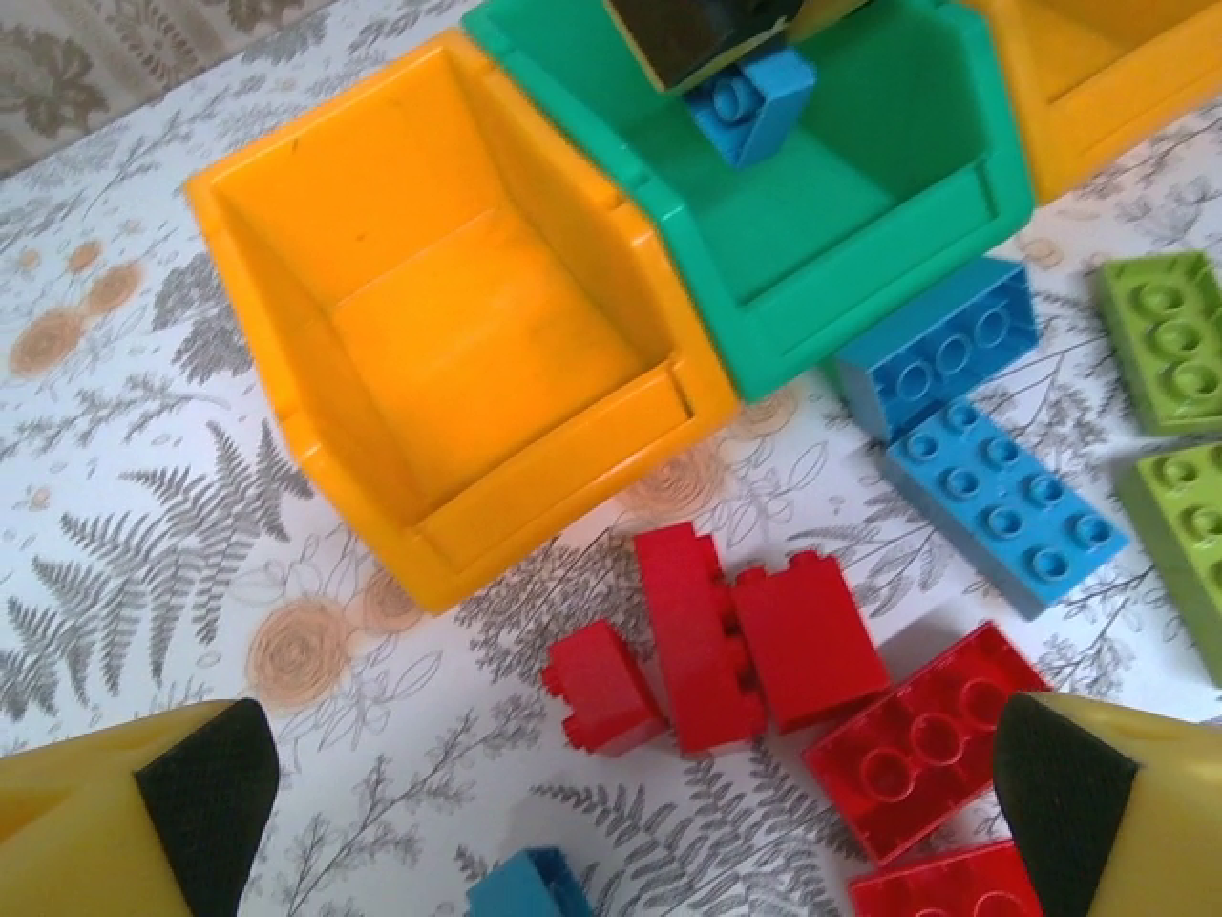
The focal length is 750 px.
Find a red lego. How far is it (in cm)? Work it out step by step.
Pixel: (909, 759)
Edge pixels: (841, 809), (1037, 672)
Apparent size = √((1037 − 841)² + (809 − 672)²) = 239 px
True size ≈ 6.3 cm
Distance = focal length × true size ÷ apparent size = 750 × 6.3 ÷ 239 = 19.8 cm
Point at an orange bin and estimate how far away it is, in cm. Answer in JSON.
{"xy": [482, 348], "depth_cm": 30.6}
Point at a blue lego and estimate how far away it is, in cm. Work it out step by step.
Pixel: (969, 325)
Edge pixels: (850, 404), (1028, 290)
Apparent size = √((1028 − 850)² + (404 − 290)²) = 211 px
True size ≈ 6.7 cm
Distance = focal length × true size ÷ apparent size = 750 × 6.7 ÷ 211 = 23.8 cm
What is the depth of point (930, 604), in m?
0.228
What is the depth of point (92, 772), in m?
0.071
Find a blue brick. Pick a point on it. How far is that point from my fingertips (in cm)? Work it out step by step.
Where the fingertips would meet: at (631, 732), depth ≈ 9.4 cm
Blue brick: at (1012, 516), depth ≈ 21.4 cm
Forward = object depth − fingertip depth = 21.4 − 9.4 = 12.0 cm
Right of the fingertips ≈ 11.2 cm
Down from the fingertips ≈ -1.8 cm
Distance = √(forward² + right² + down²) = √(12.0² + 11.2² + (-1.8)²) = 16.5 cm
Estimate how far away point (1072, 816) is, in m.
0.079
